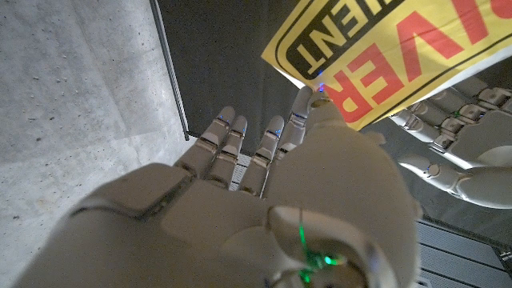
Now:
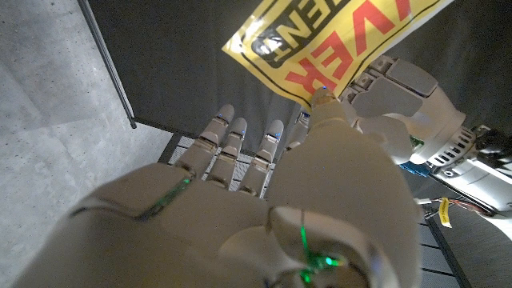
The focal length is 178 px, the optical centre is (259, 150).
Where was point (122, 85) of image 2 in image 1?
[182, 104]
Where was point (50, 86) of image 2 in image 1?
[134, 105]
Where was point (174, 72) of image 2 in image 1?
[226, 92]
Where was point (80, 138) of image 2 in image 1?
[147, 147]
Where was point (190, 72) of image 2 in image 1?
[239, 92]
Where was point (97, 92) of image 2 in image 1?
[162, 110]
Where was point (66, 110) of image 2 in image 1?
[141, 124]
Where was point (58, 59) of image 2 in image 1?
[141, 85]
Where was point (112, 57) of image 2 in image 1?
[178, 81]
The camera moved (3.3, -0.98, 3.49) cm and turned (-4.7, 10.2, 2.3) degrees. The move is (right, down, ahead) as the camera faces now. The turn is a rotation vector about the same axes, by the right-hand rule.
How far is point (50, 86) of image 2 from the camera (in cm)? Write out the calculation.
Match in image 1: (134, 105)
Lens distortion: small
Without the rotation = (134, 105) rotated by (4.7, -10.2, -2.3) degrees = (72, 87)
Parallax in x = 72 − 50 = 22 px
Pixels from centre = 72 − 259 = -187 px
Depth = (focal length × move right − pixels from centre × move ahead) / parallax = (178 × 3.3 − (-187) × 3.49) / 22 = (587.4 − (-652.63)) / 22 = 1240.03 / 22 = 56.4 cm
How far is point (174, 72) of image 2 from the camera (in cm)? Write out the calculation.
Match in image 1: (226, 92)
Lens distortion: small, but non-square pixels can throw off triangulation
Depth ≈ 62.2 cm
